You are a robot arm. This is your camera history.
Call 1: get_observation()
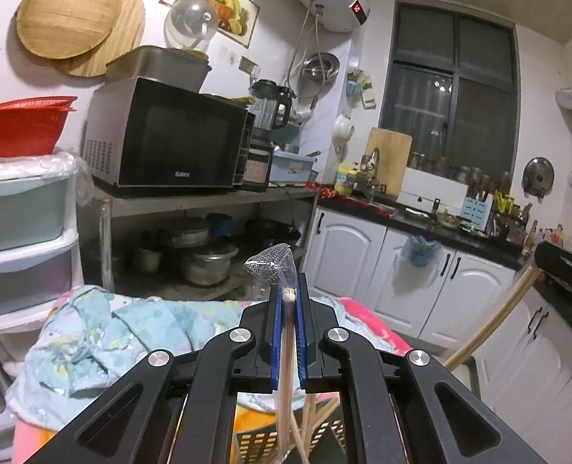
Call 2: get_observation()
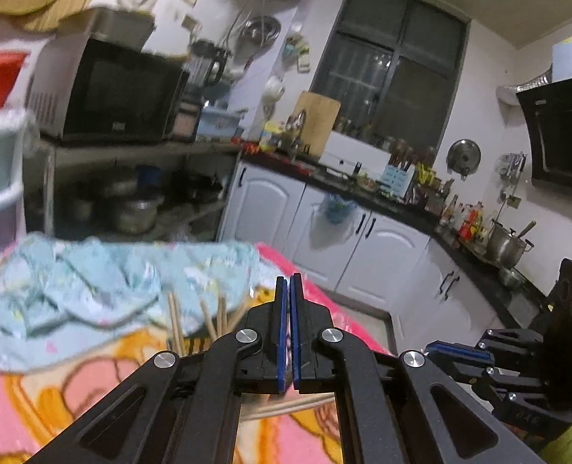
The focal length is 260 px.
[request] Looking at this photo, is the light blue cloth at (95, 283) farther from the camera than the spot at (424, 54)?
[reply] no
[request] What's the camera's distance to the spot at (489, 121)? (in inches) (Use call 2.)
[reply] 58.1 in
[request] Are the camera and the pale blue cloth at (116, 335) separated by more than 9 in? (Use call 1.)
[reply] yes
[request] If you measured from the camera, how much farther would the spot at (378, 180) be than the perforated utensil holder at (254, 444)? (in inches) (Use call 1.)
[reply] 58.6 in
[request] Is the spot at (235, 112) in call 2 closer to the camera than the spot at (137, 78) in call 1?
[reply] no
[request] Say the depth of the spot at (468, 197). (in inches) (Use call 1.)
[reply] 59.2 in
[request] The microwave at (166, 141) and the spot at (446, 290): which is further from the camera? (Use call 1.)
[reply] the spot at (446, 290)
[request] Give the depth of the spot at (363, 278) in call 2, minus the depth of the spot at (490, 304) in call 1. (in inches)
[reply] 19.7 in
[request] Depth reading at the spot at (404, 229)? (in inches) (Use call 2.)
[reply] 55.8 in
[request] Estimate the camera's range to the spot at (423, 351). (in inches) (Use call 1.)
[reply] 2.6 in
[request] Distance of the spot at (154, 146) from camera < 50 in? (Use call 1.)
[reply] yes
